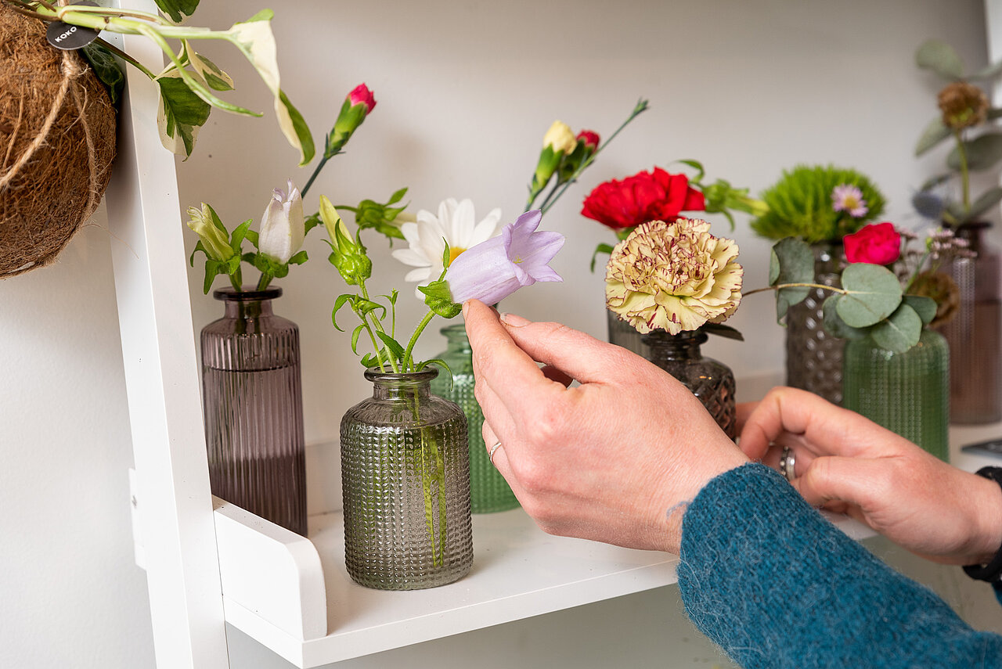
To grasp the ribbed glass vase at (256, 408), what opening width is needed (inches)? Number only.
1.9
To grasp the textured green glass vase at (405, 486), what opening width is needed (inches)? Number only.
2.3
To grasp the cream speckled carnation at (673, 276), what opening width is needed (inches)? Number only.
2.7
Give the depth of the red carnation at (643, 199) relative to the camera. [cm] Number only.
67.4
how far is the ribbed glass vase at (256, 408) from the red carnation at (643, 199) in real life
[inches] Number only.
9.0
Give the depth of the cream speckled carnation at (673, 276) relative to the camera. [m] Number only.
0.618
